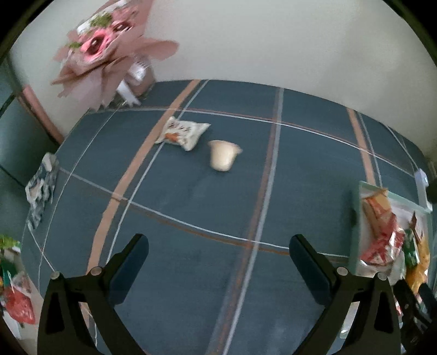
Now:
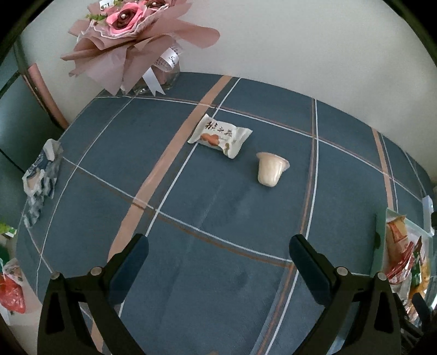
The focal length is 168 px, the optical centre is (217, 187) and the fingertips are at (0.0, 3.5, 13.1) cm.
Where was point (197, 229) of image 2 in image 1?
[159, 213]
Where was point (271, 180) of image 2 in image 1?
[222, 165]
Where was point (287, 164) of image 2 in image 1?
[239, 149]
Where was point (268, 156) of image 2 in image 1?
[217, 143]
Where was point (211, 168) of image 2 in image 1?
[173, 161]
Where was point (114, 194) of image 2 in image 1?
[98, 192]
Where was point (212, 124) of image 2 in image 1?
[174, 124]
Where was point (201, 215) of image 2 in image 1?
[163, 201]
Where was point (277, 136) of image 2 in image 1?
[236, 126]
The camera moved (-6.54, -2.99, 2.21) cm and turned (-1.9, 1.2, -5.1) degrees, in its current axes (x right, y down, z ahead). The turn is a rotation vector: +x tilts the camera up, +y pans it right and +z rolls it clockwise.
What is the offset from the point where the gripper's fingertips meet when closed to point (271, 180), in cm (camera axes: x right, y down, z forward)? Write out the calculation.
Same point in image 1: (222, 165)
Lens distortion: small
With the camera's turn undone = (222, 165) rotated by (1.9, -1.2, 5.1) degrees = (221, 160)
Shift in x = 221 - 271 = -50 px
Pixels from centre = 221 - 217 = 4 px
Depth = (focal length × move right - pixels from centre × move ahead) / shift = (168 × (-6.54) - 4 × 2.21) / (-50) = (-1098.72 - 8.84) / (-50) = -1107.56 / (-50) = 22.2 cm
Right of the camera ≈ 7.3 cm
Down from the camera ≈ -0.9 cm
Offset = (right, down, depth) - fingertips = (7.3, -0.9, 22.2) - (0.0, 3.5, 13.1) = (7.3, -4.4, 9.1) cm
Between the fingers? no
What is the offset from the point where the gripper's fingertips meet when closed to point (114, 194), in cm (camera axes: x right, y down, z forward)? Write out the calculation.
Same point in image 1: (98, 192)
Lens distortion: too large to triangulate
Estimated depth ≈ 23.1 cm
Right of the camera ≈ -16.4 cm
Down from the camera ≈ 1.1 cm
Offset = (right, down, depth) - fingertips = (-16.4, 1.1, 23.1) - (0.0, 3.5, 13.1) = (-16.4, -2.4, 10.0) cm
Between the fingers? no
